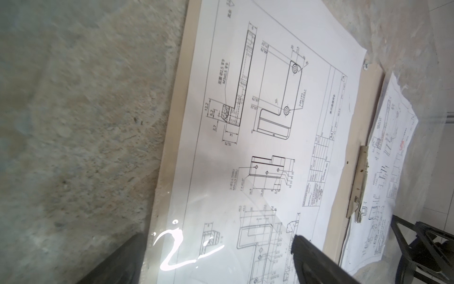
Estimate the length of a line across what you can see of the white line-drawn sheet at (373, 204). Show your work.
Real size ≈ 31.4 cm
Opposite edges: (356, 271), (402, 95)
Apparent size = sqrt((402 - 356)^2 + (271 - 95)^2) = 182 px
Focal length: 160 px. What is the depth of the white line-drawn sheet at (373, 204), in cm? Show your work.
Distance from the camera = focal length * real size / apparent size = 160 * 31.4 / 182 = 27.6 cm
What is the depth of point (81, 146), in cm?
7.7
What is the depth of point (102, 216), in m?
0.08
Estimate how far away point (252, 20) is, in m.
0.12
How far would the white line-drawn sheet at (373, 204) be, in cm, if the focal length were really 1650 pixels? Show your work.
Distance from the camera = focal length * real size / apparent size = 1650 * 31.4 / 182 = 284.7 cm
